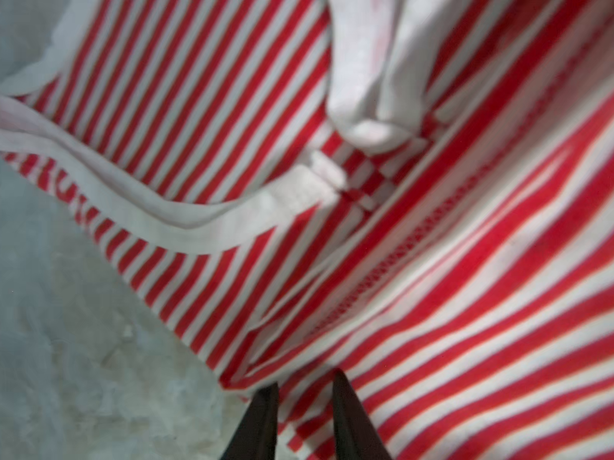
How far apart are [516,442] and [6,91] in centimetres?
24.7

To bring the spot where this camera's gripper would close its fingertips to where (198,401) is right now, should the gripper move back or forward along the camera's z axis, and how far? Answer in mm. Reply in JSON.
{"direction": "forward", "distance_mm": 32}

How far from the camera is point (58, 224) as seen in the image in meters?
0.135

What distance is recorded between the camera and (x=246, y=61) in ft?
0.302

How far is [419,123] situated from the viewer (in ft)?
0.246

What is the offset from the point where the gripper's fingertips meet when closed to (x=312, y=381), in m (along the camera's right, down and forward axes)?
(0.004, -0.002, -0.001)

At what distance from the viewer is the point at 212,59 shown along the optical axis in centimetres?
9.6

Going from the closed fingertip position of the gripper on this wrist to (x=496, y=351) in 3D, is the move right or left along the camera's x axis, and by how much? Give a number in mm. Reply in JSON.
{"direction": "right", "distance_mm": 60}

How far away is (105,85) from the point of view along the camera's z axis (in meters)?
0.112

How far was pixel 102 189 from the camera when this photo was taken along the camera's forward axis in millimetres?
113

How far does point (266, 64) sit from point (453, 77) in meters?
0.059

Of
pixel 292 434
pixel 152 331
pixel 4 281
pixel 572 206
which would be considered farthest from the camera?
pixel 4 281

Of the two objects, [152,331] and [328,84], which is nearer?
[328,84]

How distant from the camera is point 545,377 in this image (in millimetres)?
76

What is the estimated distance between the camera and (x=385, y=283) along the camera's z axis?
7.6 cm

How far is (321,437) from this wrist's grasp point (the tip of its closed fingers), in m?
0.020

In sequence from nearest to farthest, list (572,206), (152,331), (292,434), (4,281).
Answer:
(572,206), (292,434), (152,331), (4,281)

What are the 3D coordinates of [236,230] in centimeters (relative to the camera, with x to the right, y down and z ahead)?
(-2.7, 0.0, 9.7)

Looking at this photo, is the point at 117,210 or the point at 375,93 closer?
the point at 375,93

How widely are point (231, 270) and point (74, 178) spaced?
87 millimetres

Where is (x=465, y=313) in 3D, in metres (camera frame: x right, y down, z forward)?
(0.047, 0.023, 0.077)

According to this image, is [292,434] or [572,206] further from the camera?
[292,434]

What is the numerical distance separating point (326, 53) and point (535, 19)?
0.053m

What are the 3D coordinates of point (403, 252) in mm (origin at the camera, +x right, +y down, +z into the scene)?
(28, 6, 75)

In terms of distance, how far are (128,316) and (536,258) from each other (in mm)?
169

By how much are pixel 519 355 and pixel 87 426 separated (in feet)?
0.726

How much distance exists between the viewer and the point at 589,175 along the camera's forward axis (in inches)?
2.62
